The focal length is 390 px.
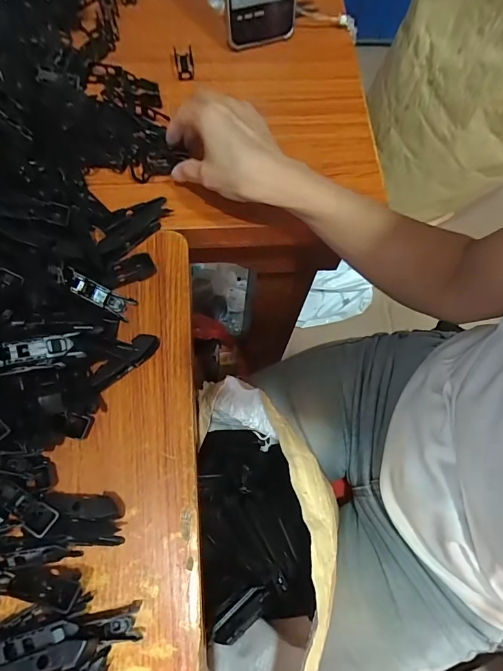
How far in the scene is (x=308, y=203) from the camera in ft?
1.089

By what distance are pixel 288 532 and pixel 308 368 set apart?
0.186 m

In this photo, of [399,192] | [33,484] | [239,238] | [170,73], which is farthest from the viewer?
[399,192]

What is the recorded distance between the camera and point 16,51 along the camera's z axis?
0.399 m

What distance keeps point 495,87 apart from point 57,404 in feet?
2.674

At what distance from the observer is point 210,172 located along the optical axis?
0.337m

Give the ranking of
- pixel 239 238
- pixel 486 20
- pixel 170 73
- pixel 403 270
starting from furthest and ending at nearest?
1. pixel 486 20
2. pixel 170 73
3. pixel 239 238
4. pixel 403 270

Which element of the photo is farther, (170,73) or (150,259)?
(170,73)

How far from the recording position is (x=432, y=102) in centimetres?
74.8

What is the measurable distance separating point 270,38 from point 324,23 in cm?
6.9

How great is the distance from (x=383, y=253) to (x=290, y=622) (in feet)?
1.209

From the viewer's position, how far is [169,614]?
25.1cm

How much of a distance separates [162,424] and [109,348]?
0.073 meters

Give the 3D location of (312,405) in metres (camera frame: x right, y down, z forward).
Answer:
(0.068, 0.082, 0.433)

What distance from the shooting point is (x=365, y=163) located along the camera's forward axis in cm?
42.6

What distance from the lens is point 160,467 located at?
29.1 cm

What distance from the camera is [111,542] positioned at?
0.868ft

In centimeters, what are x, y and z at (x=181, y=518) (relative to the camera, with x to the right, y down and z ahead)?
(-5.3, 14.1, 27.8)

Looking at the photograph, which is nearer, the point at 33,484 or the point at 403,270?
the point at 33,484

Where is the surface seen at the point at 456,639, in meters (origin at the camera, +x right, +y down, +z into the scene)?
(0.195, 0.289, 0.339)

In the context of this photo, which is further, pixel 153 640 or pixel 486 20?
pixel 486 20

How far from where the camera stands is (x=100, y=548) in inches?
10.42

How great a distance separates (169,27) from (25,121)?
0.725 feet
